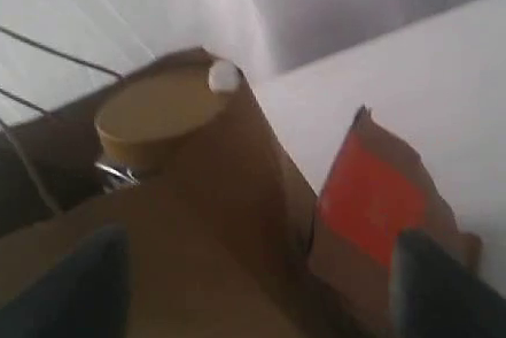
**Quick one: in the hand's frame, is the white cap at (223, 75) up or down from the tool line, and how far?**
0.022 metres down

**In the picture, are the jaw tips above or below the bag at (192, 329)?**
above

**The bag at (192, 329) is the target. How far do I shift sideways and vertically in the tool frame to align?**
0.043 metres left, 0.186 metres down

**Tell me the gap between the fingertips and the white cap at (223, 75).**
0.233 metres

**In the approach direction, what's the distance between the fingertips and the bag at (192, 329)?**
0.201 metres

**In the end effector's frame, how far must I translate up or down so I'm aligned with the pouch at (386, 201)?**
0.117 metres down

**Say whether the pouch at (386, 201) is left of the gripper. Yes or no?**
no

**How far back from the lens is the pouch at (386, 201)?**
0.393 metres

